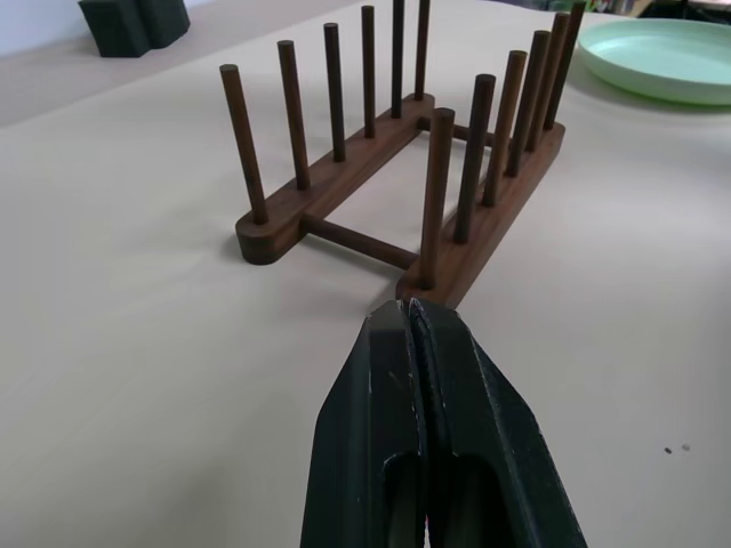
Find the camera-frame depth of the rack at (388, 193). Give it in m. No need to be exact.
0.29

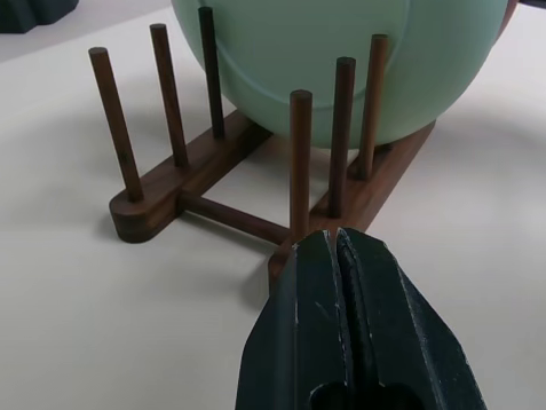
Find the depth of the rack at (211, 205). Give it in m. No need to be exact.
0.24

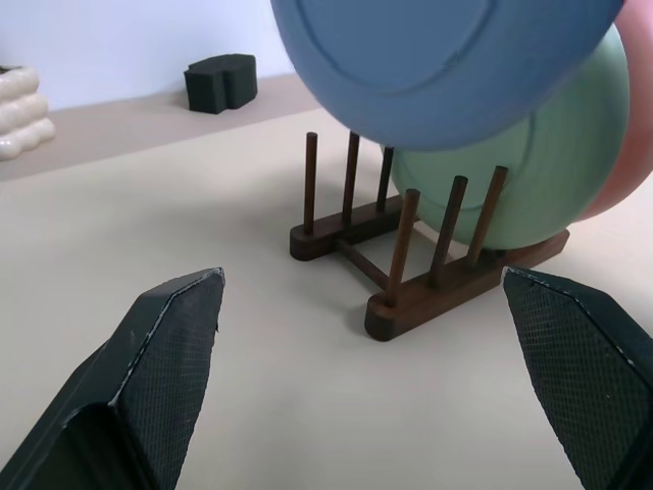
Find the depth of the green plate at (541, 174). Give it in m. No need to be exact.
0.24

